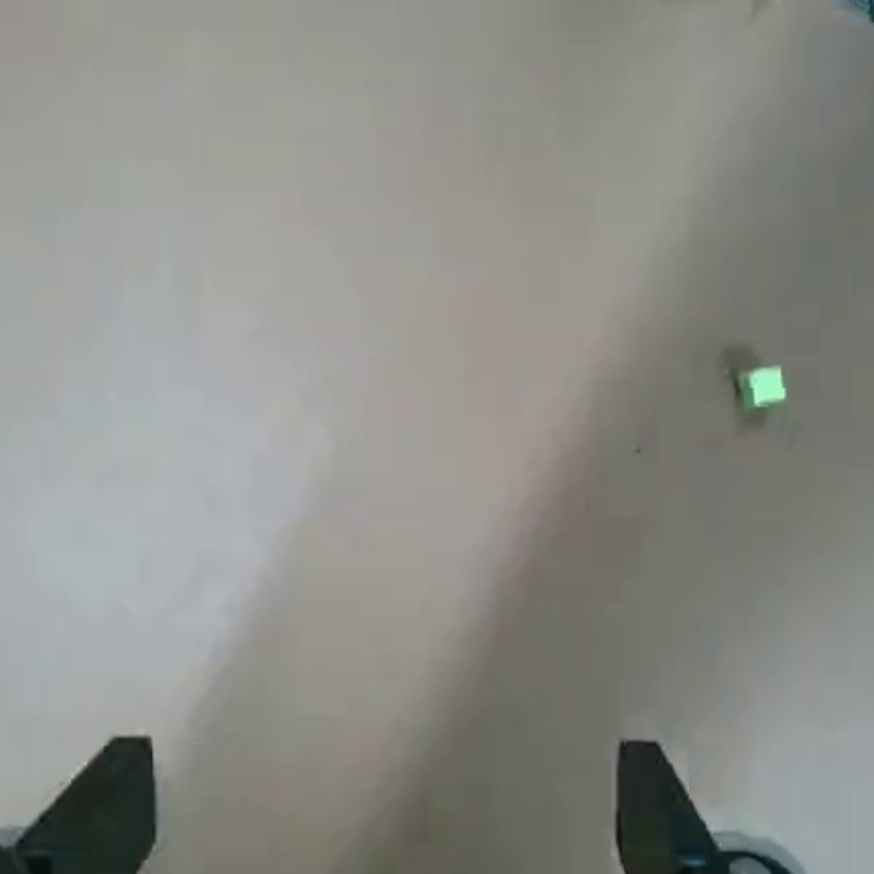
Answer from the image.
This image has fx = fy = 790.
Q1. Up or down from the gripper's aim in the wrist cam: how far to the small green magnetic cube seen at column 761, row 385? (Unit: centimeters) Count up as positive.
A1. +7.8

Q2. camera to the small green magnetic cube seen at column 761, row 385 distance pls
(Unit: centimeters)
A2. 50.8

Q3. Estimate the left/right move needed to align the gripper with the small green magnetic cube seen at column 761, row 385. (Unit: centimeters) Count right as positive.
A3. +21.4

